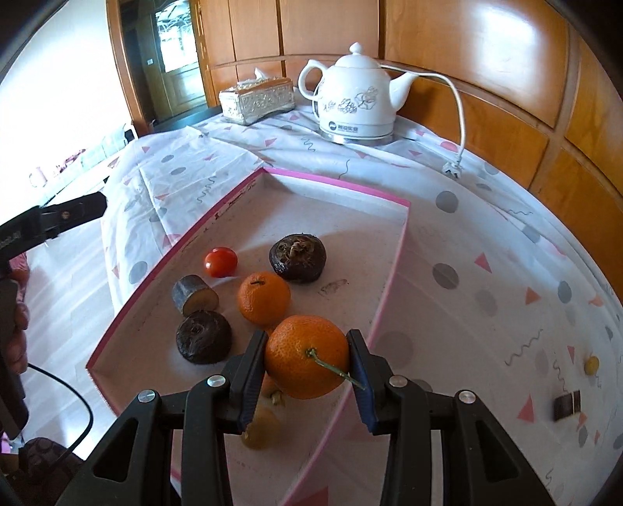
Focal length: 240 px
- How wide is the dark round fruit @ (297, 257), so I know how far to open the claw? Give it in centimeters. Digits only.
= 4.7
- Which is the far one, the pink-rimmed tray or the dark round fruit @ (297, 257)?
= pink-rimmed tray
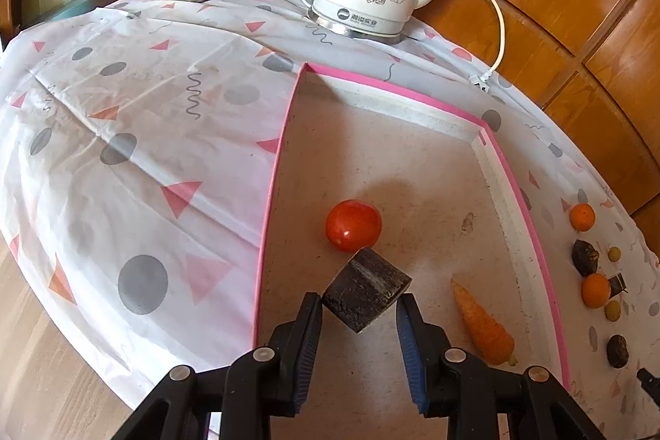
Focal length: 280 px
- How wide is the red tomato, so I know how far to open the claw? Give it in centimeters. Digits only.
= 2.9
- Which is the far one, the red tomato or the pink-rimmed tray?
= pink-rimmed tray
